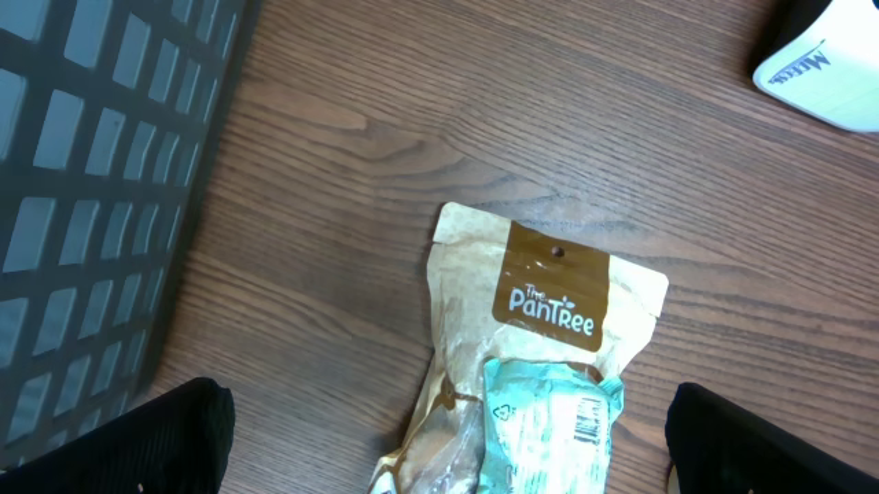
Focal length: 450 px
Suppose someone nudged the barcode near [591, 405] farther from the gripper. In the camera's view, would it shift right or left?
right
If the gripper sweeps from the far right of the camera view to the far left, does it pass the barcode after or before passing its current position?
before
